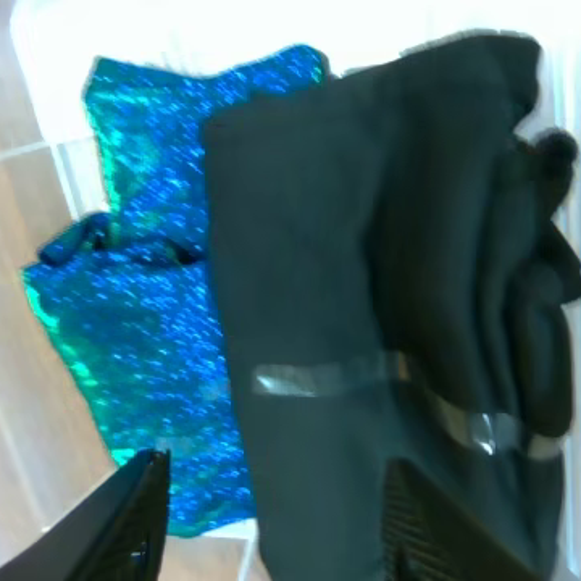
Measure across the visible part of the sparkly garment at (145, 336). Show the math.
Physical span ≈ 18.5 cm
Opposite edges: (82, 219), (244, 519)
Span in the image = sqrt((244 - 82)^2 + (519 - 219)^2) = 341 px
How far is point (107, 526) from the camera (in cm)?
6.5
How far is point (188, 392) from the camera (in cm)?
24.7
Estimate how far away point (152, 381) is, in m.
0.247
